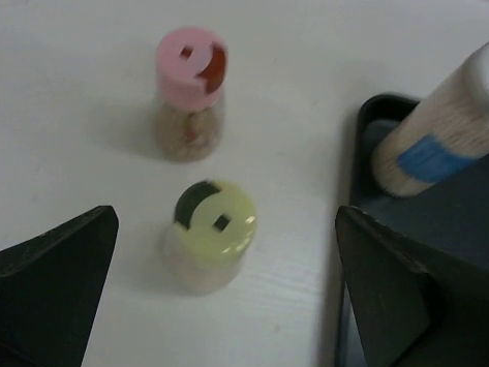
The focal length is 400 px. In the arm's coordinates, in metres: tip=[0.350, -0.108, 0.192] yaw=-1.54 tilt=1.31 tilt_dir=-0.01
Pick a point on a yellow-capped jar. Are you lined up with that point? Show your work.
Yellow-capped jar: at (213, 227)
Going straight down, the gripper lands at: (204, 259)
Gap right in the picture: about 0.005 m
Gap up in the picture: about 0.017 m
Picture right, in the arm's axes = (cos(yaw), sin(yaw)) = (cos(-1.54), sin(-1.54)) = (0.031, -1.000)
Picture up, in the arm's axes = (-sin(yaw), cos(yaw)) = (1.000, 0.031)
Move = gap right * picture right + gap up * picture up = 0.005 * (0.031, -1.000) + 0.017 * (1.000, 0.031) = (0.017, -0.004) m
Goal = tip + move = (0.350, -0.108) + (0.017, -0.004) = (0.367, -0.112) m
Distance to move = sqrt(0.017^2 + (-0.004)^2) = 0.017 m
Lined up (within 0.02 m)? 0.017 < 0.02, so yes
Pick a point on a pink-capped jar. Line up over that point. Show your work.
Pink-capped jar: at (190, 91)
Going straight down, the gripper lands at: (204, 259)
Gap right in the picture: about -0.013 m
Gap up in the picture: about 0.107 m
Picture right, in the arm's axes = (cos(yaw), sin(yaw)) = (cos(-1.54), sin(-1.54)) = (0.031, -1.000)
Picture up, in the arm's axes = (-sin(yaw), cos(yaw)) = (1.000, 0.031)
Move = gap right * picture right + gap up * picture up = -0.013 * (0.031, -1.000) + 0.107 * (1.000, 0.031) = (0.107, 0.016) m
Goal = tip + move = (0.350, -0.108) + (0.107, 0.016) = (0.457, -0.092) m
Distance to move = sqrt(0.107^2 + 0.016^2) = 0.108 m
Already lined up (within 0.02 m)? 0.108 >= 0.02, so no
